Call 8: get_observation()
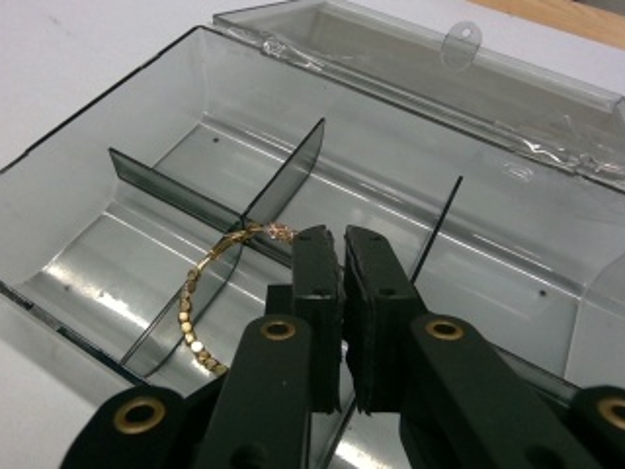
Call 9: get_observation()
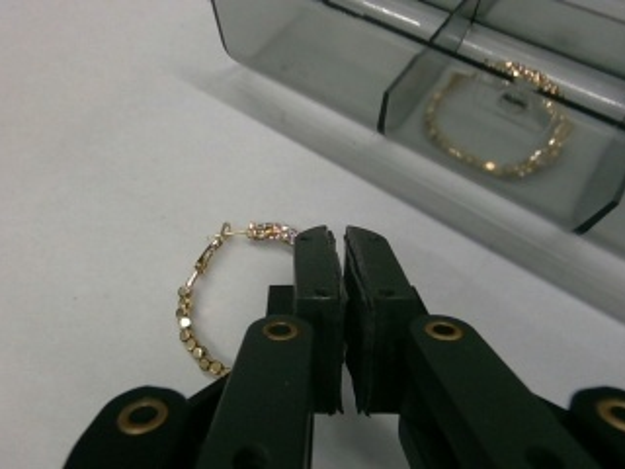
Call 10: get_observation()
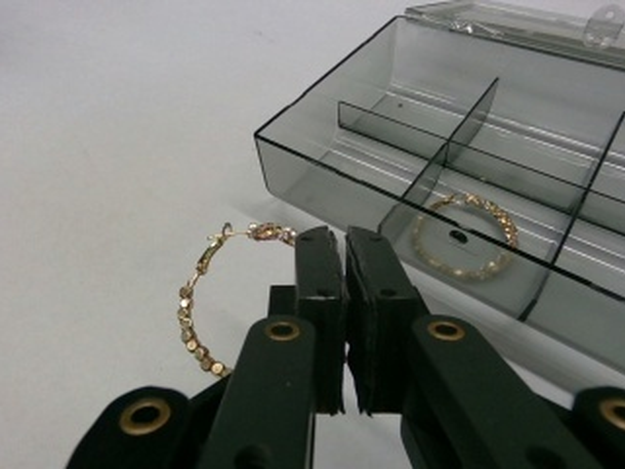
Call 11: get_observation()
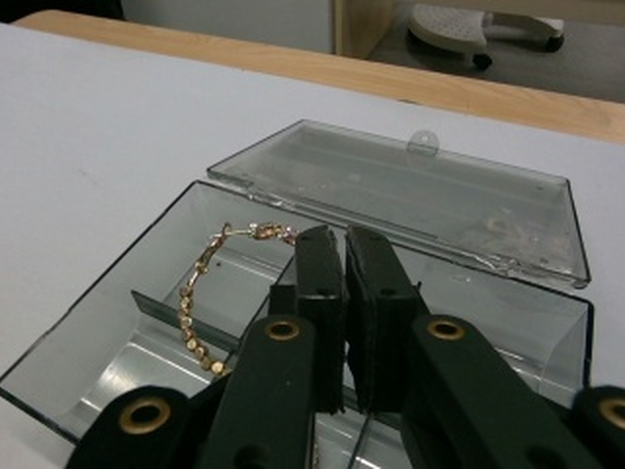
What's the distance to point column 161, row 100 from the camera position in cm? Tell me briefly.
35.3 cm.
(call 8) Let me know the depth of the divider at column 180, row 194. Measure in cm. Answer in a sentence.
It's 15.0 cm away.
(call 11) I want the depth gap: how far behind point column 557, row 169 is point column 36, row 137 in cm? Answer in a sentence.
It's 4.8 cm farther away.
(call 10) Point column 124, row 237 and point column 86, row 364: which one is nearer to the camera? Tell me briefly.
Closer: point column 86, row 364
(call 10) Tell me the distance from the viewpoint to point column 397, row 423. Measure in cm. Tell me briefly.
Estimated at 14.3 cm.
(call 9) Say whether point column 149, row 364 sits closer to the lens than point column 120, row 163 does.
Yes.
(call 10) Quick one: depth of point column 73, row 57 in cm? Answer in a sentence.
It's 32.1 cm away.
